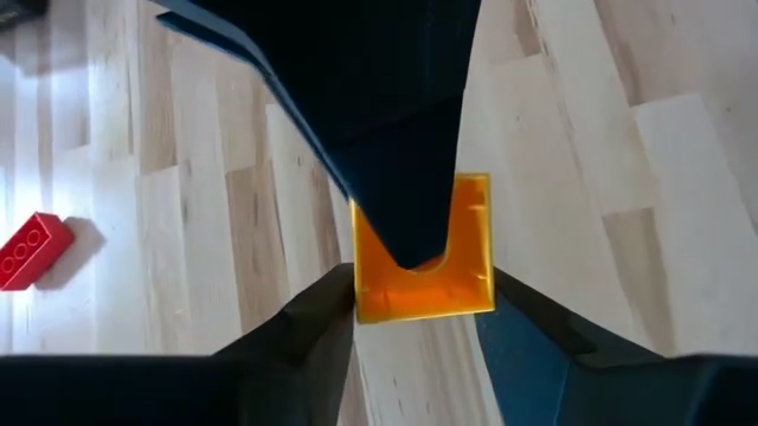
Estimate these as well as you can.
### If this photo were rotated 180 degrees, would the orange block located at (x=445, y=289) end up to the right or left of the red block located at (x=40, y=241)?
left

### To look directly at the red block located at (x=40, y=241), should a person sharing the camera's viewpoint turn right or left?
left

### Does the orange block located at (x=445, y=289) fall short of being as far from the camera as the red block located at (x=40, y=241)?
yes

